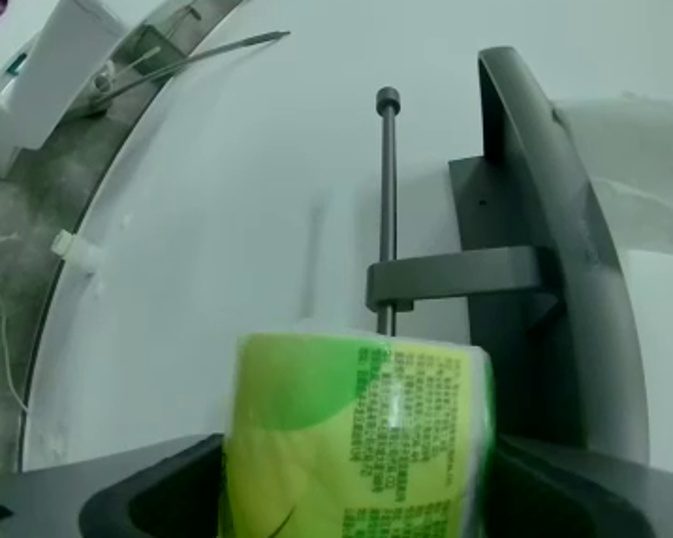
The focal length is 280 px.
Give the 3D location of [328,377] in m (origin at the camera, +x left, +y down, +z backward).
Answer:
(0.002, 0.024, -0.061)

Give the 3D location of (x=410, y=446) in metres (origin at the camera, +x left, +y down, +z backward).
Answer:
(-0.017, 0.040, -0.055)

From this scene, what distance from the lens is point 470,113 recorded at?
0.828 ft

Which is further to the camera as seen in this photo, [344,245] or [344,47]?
[344,47]

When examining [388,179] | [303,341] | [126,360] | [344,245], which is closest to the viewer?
[303,341]

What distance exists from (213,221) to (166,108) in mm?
700

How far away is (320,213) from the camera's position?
27.1 cm

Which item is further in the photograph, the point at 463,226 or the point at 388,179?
the point at 463,226

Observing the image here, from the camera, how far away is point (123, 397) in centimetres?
28.5

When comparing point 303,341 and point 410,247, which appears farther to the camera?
point 410,247

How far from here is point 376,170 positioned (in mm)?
267

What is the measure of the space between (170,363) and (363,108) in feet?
1.198

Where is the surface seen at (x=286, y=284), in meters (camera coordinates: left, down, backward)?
(0.044, 0.014, -0.249)

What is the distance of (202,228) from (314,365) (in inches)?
13.30

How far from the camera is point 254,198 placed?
32.7 centimetres

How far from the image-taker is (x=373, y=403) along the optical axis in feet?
0.192

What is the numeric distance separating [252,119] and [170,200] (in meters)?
0.185

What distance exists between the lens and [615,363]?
5.8cm

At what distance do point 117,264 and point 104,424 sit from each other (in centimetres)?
26.2

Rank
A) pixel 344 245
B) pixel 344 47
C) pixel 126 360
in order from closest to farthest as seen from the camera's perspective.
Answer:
pixel 344 245
pixel 126 360
pixel 344 47

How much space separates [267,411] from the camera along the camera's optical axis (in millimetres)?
61

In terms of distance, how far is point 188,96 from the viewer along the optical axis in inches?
27.22

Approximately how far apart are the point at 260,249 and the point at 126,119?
105.8 cm
